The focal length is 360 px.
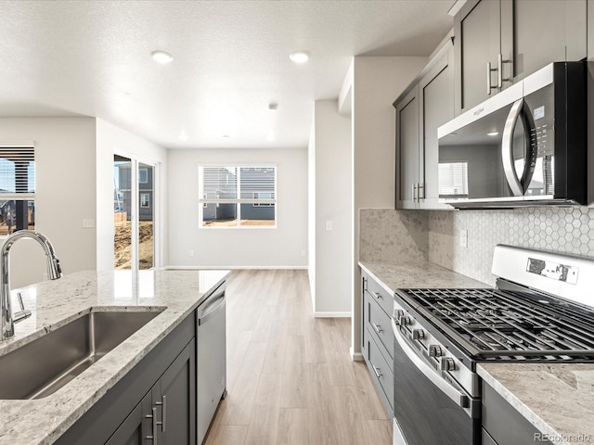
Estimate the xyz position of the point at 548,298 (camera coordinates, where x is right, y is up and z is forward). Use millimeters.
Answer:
(1062, -323, 1517)

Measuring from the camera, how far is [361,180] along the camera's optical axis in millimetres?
3076

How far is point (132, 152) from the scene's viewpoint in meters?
6.24

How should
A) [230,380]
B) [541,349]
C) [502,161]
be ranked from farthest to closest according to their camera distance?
[230,380], [502,161], [541,349]

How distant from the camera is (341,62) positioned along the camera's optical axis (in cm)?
321

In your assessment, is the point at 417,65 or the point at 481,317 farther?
the point at 417,65

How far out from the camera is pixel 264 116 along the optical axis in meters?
5.09

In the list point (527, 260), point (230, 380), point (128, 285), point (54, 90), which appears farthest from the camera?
point (54, 90)

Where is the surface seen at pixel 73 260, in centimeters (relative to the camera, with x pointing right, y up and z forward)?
(-321, -55, 517)

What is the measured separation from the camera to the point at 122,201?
6297 millimetres

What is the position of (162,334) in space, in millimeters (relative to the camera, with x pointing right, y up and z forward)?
(-481, -401, 1290)

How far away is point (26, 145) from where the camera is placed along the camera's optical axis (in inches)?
204

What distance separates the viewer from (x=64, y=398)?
0.83 meters

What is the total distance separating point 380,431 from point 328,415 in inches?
13.8

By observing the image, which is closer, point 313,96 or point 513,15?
point 513,15

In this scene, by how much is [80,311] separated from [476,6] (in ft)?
7.37

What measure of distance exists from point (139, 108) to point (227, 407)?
3867mm

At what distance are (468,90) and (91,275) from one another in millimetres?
2455

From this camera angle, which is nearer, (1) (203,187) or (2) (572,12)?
(2) (572,12)

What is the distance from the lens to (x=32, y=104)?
4.48 m

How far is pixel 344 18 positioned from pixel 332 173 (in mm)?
2002

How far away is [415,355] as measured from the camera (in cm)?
142

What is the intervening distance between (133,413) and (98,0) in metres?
2.37
